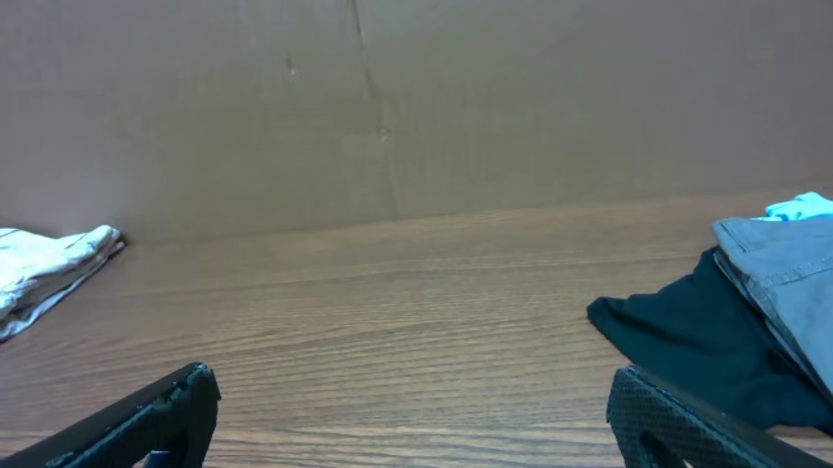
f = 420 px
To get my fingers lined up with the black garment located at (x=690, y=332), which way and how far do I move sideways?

Right 8.8 inches

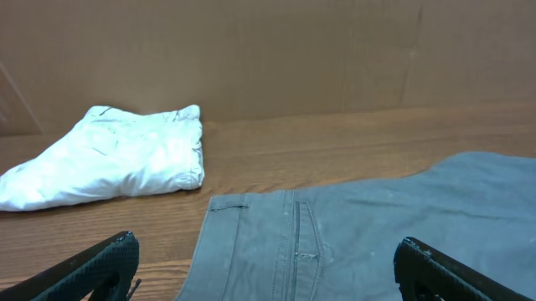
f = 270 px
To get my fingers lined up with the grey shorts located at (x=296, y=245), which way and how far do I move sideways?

Right 1.2 inches

